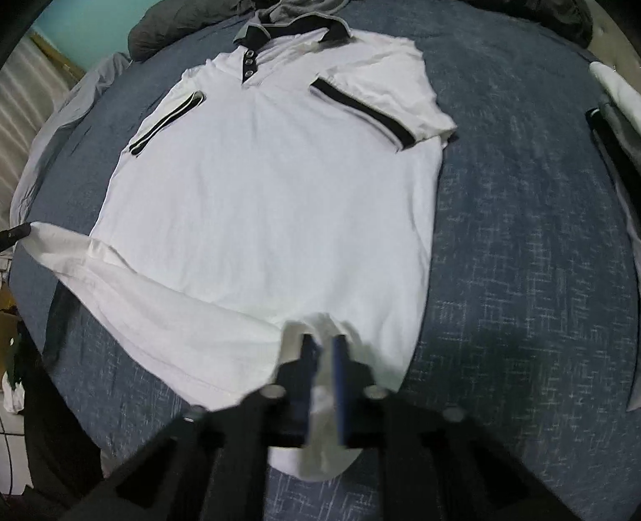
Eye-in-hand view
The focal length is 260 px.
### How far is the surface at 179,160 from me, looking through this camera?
10.1 inches.

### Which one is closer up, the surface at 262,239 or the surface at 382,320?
The surface at 382,320.

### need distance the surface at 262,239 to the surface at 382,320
4.1 inches.

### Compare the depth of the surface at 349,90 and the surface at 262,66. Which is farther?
The surface at 262,66.

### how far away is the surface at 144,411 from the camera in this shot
6.0 inches.

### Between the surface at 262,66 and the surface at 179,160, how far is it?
8.0 inches.

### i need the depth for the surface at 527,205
5.7 inches.

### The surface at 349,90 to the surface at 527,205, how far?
8.3 inches.

